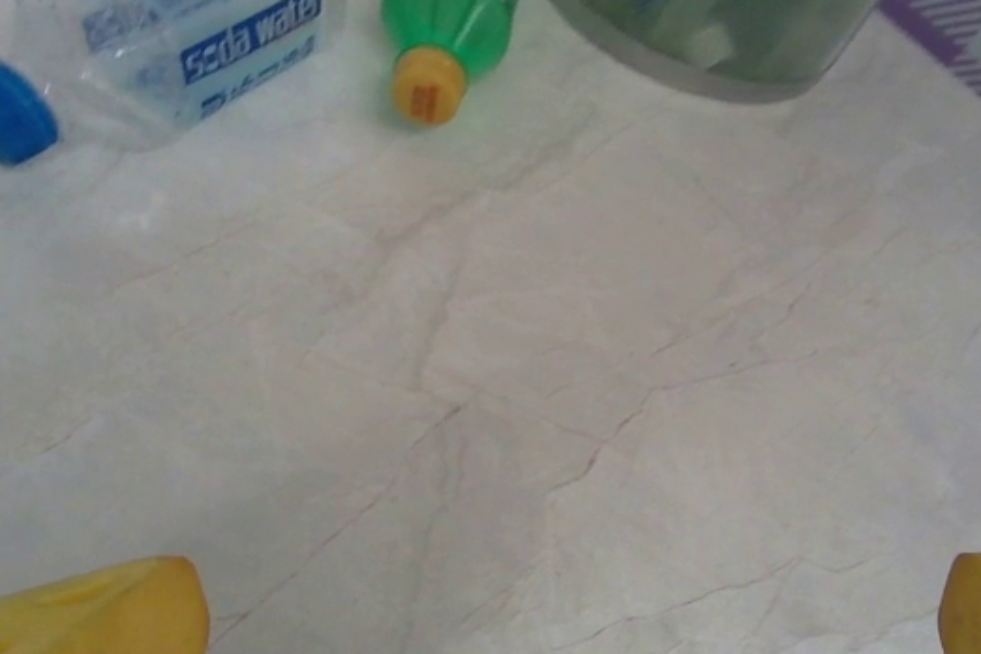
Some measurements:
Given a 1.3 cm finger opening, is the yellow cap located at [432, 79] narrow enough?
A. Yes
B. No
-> B.
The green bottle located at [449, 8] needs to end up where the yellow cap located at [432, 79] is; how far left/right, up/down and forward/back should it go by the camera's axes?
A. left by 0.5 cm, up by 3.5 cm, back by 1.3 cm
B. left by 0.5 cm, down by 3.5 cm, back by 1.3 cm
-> B.
